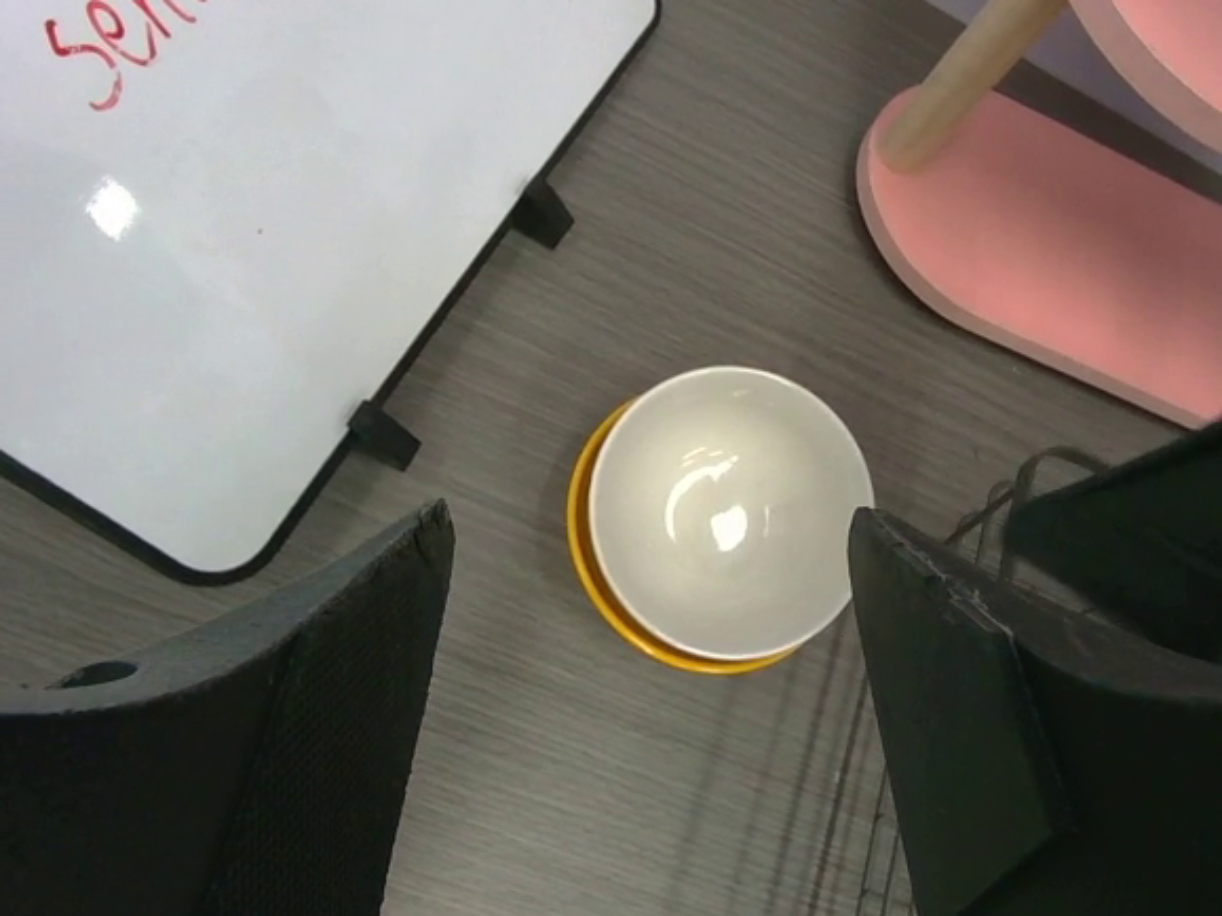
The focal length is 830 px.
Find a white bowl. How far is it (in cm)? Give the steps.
Position in the image: (729, 484)
Edge pixels: (692, 653), (761, 372)
Size in pixels = √((761 − 692)² + (653 − 372)²) = 289 px
Real size ≈ 11.3 cm
Distance = focal length × real size / size in pixels = 830 × 11.3 / 289 = 32.5 cm
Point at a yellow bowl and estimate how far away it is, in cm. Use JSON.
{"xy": [579, 528], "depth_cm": 33.4}
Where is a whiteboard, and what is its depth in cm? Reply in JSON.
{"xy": [275, 121], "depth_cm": 30.9}
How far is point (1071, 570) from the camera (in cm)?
21.9
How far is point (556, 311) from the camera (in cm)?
41.8
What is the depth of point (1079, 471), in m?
0.48
